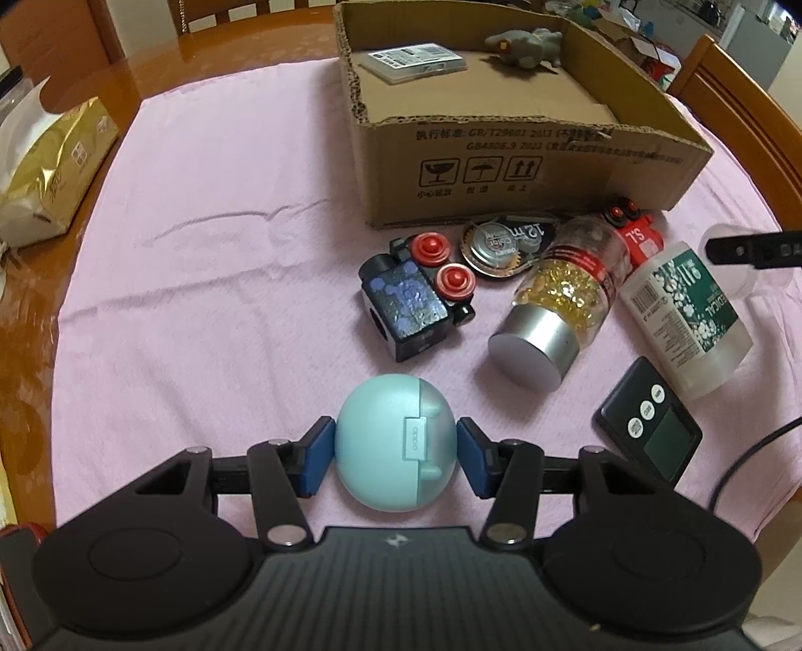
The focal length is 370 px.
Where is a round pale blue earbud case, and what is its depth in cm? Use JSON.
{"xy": [395, 442], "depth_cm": 13.3}
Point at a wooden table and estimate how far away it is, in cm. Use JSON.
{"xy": [125, 84], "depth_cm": 30.8}
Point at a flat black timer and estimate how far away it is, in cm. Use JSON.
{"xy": [649, 426], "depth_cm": 16.2}
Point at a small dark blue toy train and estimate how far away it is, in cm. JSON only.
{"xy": [409, 300], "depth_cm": 16.3}
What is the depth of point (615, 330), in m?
0.19
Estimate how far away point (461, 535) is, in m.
0.06
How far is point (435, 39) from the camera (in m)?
0.29
